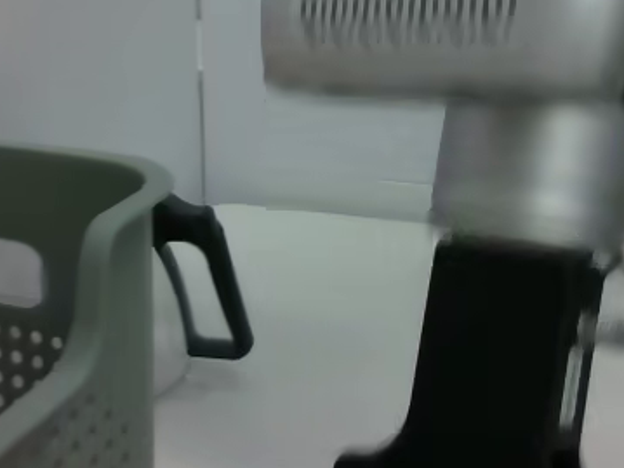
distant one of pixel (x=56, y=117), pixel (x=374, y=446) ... Pixel (x=56, y=117)
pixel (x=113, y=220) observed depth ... 29.9 cm
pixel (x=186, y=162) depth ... 95.7 cm
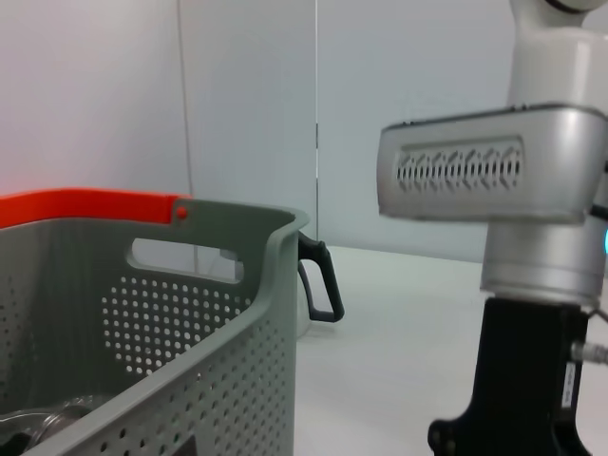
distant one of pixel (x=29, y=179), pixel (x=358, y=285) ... Pixel (x=358, y=285)
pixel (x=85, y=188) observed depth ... 47.9 cm
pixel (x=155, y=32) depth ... 58.0 cm
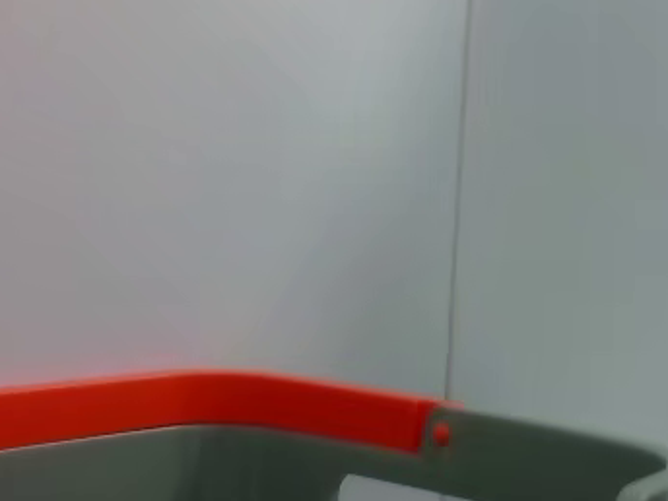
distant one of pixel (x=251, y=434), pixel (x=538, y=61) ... Pixel (x=538, y=61)
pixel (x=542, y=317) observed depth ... 77.1 cm
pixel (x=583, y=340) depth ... 82.3 cm
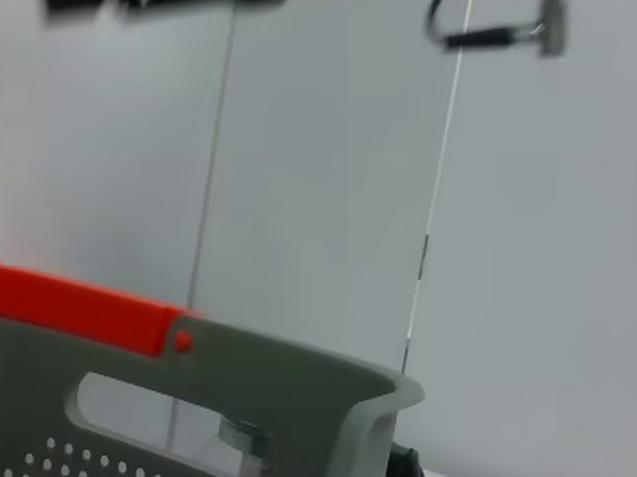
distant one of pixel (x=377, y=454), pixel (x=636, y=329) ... Pixel (x=636, y=329)
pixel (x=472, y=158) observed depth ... 98.9 cm
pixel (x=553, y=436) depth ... 96.0 cm
